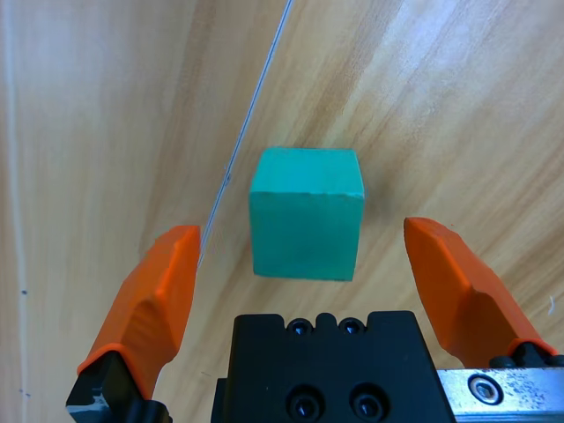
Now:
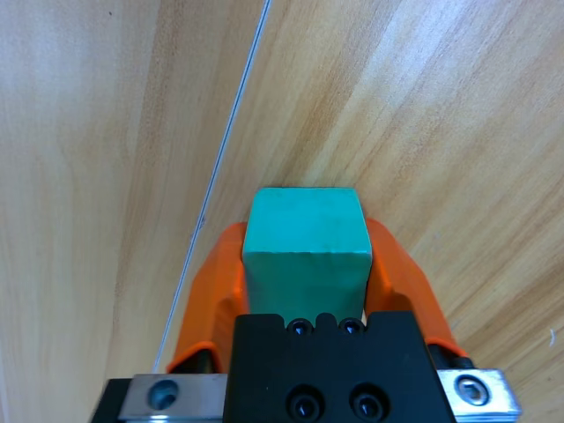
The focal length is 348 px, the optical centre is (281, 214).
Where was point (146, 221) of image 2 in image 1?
[175, 179]
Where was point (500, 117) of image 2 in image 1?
[506, 82]
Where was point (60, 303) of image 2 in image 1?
[87, 262]
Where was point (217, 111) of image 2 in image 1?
[249, 72]
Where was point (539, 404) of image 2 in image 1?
hidden
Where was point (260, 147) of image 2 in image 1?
[286, 107]
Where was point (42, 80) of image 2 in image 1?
[92, 40]
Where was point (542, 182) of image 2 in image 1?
[544, 146]
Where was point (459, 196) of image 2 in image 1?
[467, 159]
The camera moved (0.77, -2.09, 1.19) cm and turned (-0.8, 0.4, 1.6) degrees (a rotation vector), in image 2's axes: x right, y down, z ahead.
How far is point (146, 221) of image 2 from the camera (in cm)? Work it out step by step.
Same point in image 1: (175, 179)
Lens distortion: small
Corrected for the turn = (175, 179) rotated by (0.8, -0.4, -1.6) degrees = (171, 177)
Shift in y = 177 − 221 = -44 px
Pixels from centre = 177 − 214 = -37 px
Depth = (focal length × move down − pixels from centre × move ahead) / shift = (348 × (-2.09) − (-37) × 1.19) / (-44) = (-727.32 − (-44.03)) / (-44) = -683.29 / (-44) = 15.5 cm
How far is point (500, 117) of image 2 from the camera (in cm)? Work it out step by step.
Same point in image 1: (506, 82)
Lens distortion: small
Corrected for the turn = (506, 82) rotated by (0.8, -0.4, -1.6) degrees = (500, 71)
Shift in y = 71 − 117 = -46 px
Pixels from centre = 71 − 214 = -143 px
Depth = (focal length × move down − pixels from centre × move ahead) / shift = (348 × (-2.09) − (-143) × 1.19) / (-46) = (-727.32 − (-170.17)) / (-46) = -557.15 / (-46) = 12.1 cm
